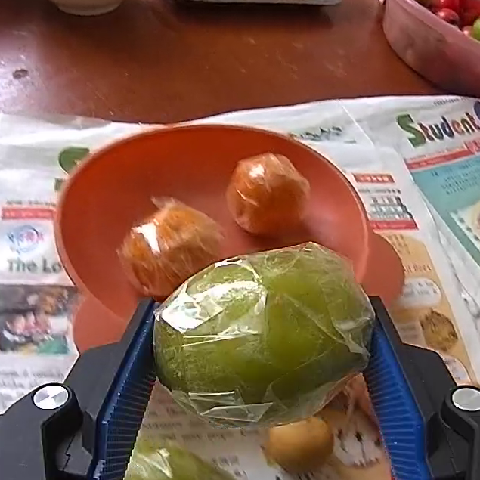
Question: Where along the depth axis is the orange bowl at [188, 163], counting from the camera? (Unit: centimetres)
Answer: The camera is 26.0 centimetres from the orange bowl at [188, 163].

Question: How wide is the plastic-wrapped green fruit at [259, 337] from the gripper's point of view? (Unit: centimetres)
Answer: Just about 5.1 centimetres.

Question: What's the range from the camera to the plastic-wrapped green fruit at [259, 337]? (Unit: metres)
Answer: It's 0.093 metres away.

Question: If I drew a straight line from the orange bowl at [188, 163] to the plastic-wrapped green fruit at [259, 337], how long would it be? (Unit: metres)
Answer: Just about 0.178 metres.

